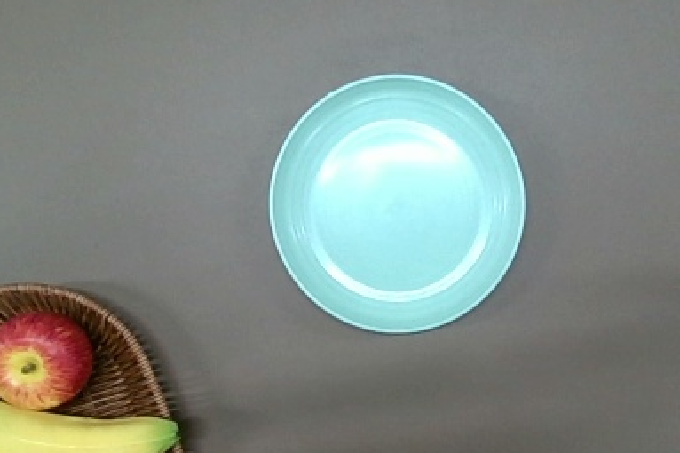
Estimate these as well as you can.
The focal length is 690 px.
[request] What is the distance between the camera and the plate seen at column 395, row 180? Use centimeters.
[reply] 54.7 centimeters
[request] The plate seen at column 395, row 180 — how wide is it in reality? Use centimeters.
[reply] 19.7 centimeters
